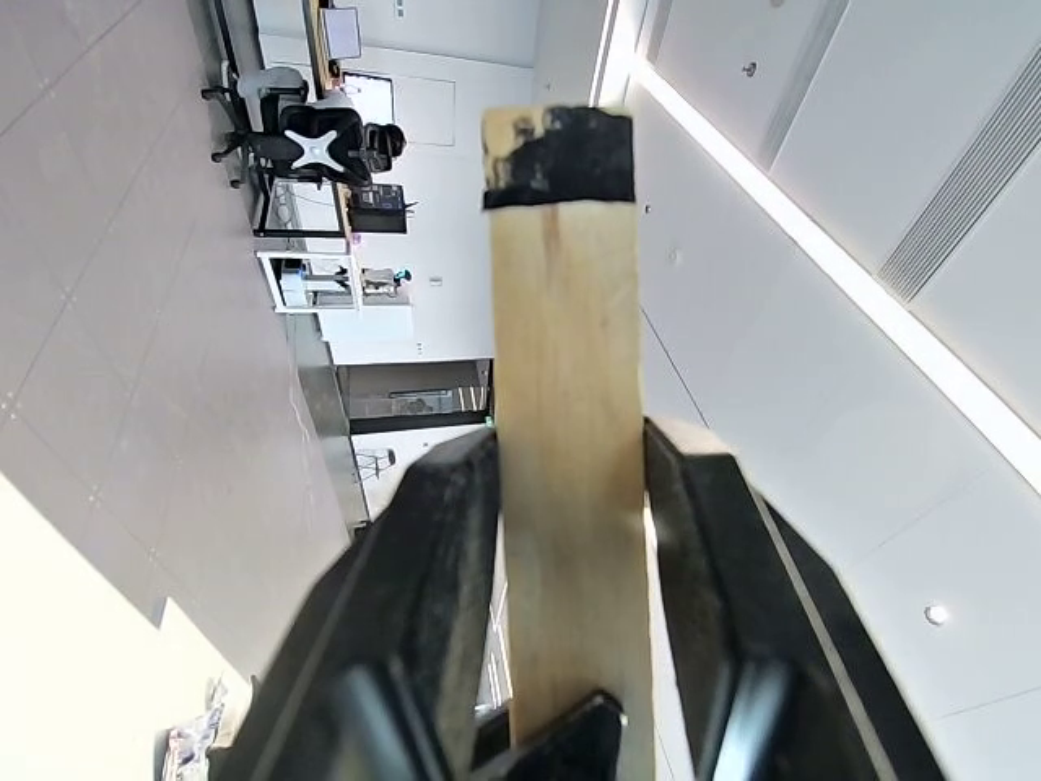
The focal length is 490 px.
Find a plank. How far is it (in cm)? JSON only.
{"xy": [570, 414], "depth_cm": 8.8}
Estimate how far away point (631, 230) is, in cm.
8.6
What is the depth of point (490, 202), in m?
0.09
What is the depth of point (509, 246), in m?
0.09
